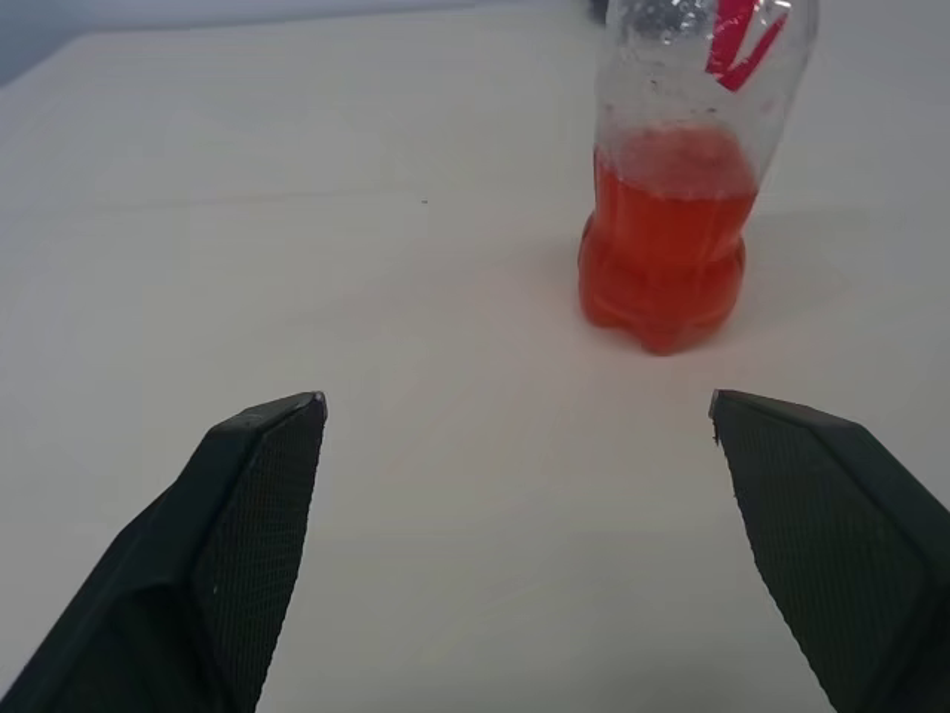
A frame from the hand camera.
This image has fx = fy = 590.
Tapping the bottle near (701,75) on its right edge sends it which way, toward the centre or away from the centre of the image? toward the centre
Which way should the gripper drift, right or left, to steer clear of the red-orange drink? left
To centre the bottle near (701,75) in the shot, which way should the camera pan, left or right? right
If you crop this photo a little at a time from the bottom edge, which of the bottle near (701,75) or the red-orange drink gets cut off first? the red-orange drink
